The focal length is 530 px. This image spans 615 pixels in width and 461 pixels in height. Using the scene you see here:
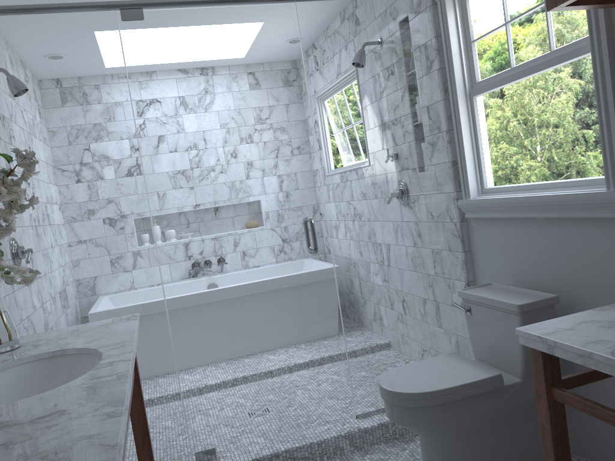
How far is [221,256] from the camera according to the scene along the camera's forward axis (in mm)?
6351

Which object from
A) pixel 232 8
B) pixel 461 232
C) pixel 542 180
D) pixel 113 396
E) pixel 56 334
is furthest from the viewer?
pixel 542 180

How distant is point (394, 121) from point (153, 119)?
314 centimetres

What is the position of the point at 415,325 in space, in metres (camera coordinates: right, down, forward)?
(1.11, 0.98, 5.46)

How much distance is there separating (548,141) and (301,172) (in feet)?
28.1

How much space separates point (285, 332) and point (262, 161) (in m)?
2.43

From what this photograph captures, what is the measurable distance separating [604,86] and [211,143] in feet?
18.5

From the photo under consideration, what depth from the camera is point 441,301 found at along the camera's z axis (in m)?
5.33

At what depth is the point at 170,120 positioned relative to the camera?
6991mm

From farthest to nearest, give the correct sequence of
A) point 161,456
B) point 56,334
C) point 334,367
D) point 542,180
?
point 542,180 > point 334,367 > point 161,456 > point 56,334

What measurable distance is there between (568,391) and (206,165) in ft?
19.0

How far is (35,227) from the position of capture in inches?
217

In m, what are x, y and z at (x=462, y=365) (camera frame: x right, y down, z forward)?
(0.66, 0.57, 2.26)

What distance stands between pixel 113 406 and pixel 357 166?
5.45 meters

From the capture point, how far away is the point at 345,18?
703cm

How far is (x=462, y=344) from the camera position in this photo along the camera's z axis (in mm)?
5228

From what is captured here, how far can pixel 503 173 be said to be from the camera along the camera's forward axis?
539 inches

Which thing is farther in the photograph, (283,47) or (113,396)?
(283,47)

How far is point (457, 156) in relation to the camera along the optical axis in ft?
9.05

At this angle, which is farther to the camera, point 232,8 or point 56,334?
point 232,8

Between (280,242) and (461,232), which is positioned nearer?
(461,232)

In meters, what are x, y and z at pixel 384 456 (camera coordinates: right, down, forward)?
(0.36, 1.07, 2.51)

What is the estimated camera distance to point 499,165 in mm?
13737
